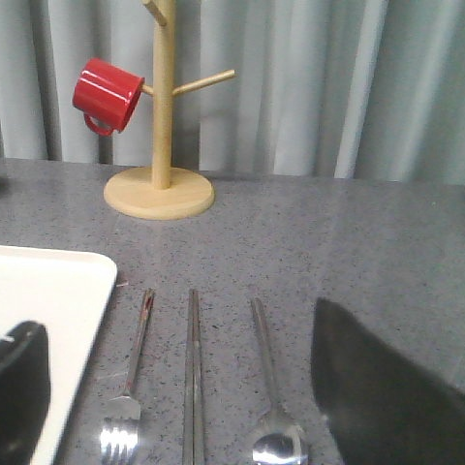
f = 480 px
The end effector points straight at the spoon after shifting 7 centimetres to the right and 18 centimetres down.
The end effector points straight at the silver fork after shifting 4 centimetres to the left and 17 centimetres down.
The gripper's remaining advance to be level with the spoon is 15 centimetres.
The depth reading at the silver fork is 32 centimetres.
